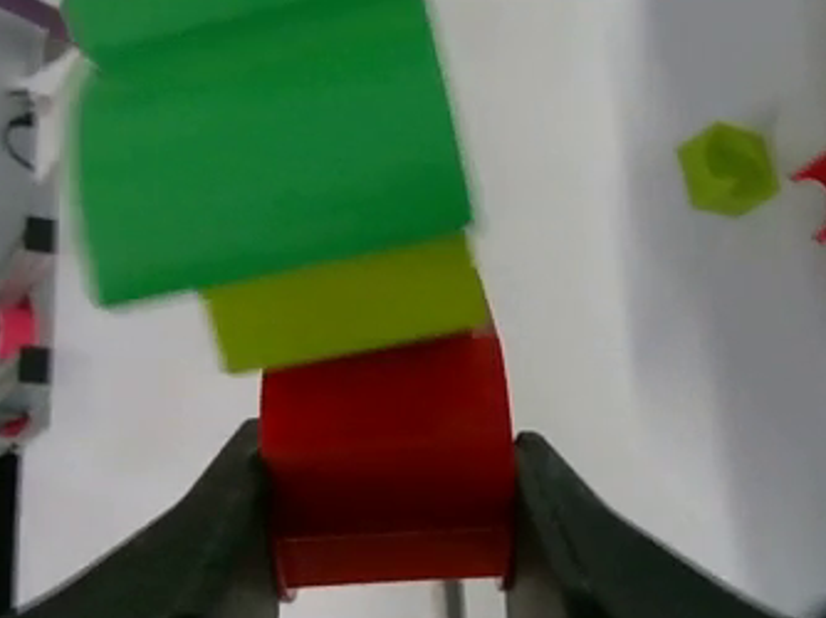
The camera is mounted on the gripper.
Sweeping the green curved brick located at (273,144) away from the yellow-green brick located at (414,292) means moving it which way in the image, left or right?
[a] left [b] right
a

Which is horizontally closer to the image's right edge, the green curved brick located at (273,144) or the yellow-green brick located at (414,292)?
[a] the green curved brick [b] the yellow-green brick
b

Taking the top-left corner as the origin, which would have the minimum y pixel coordinate, the green curved brick located at (273,144) or the yellow-green brick located at (414,292)?
[a] the yellow-green brick [b] the green curved brick
b

